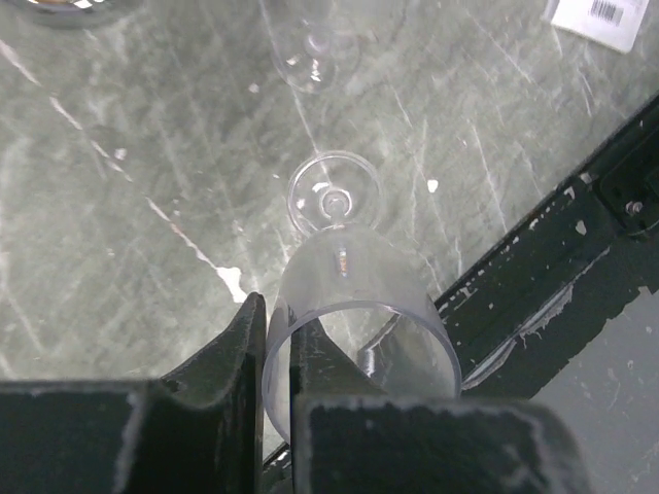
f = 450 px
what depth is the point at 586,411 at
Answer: approximately 0.398 m
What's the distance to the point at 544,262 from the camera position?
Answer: approximately 0.378 m
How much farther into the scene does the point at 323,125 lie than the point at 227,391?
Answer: approximately 0.277 m
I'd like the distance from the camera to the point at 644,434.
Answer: approximately 0.407 m
